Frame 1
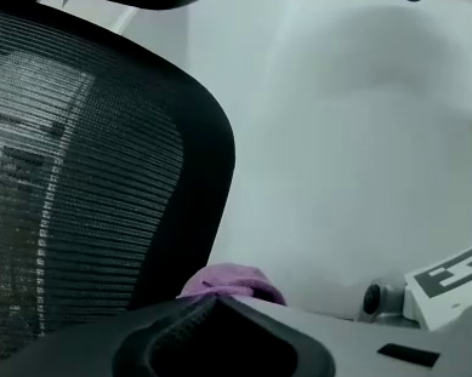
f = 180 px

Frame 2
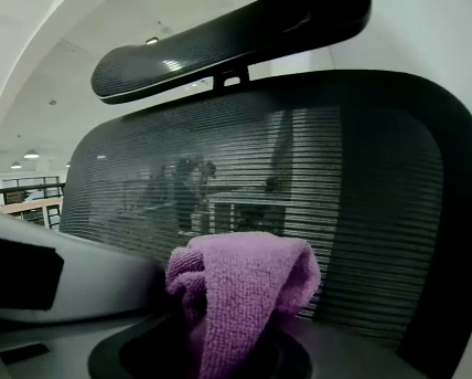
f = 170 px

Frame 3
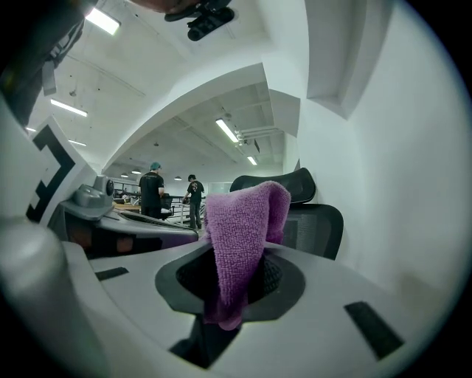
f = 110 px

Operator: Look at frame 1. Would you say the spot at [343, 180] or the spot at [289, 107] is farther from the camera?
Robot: Farther: the spot at [289, 107]
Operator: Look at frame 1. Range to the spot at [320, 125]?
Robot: Estimated at 214 millimeters.
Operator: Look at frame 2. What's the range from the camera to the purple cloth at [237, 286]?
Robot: Roughly 62 millimeters.
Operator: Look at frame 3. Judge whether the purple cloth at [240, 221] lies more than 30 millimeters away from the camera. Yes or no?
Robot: yes
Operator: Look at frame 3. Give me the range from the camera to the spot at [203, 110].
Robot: Roughly 2675 millimeters from the viewpoint.
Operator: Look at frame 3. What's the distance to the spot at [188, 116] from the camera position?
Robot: Estimated at 2851 millimeters.
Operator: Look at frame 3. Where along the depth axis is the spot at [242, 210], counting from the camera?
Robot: Its depth is about 72 millimeters.
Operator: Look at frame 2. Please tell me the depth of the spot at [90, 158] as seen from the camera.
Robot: Estimated at 226 millimeters.
